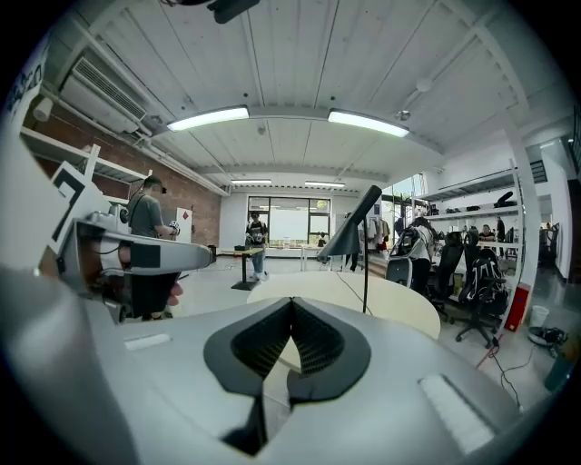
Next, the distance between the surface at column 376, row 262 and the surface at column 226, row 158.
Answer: Close to 4.47 m.
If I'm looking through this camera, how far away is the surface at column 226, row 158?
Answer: I'd estimate 2.56 m.
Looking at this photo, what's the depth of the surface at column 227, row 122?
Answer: The surface at column 227, row 122 sits about 1.53 m away.
